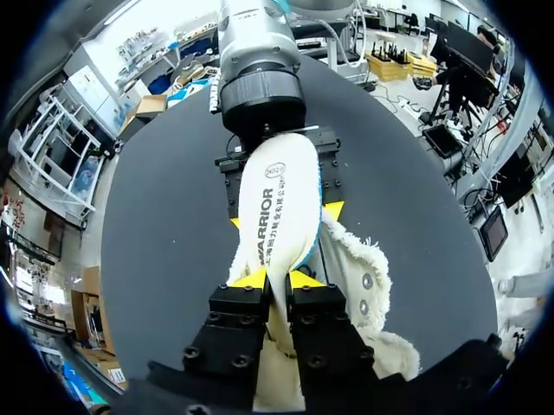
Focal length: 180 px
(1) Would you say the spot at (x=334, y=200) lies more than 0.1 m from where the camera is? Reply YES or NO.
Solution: YES.
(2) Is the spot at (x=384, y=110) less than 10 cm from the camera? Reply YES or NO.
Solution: NO.
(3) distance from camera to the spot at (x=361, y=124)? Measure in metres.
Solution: Approximately 0.256 m.
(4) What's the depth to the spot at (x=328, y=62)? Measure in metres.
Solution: Approximately 1.084 m.
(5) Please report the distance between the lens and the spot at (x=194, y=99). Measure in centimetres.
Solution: Approximately 42.0 cm.
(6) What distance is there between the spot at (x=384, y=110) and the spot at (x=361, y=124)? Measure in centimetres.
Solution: Approximately 7.2 cm.
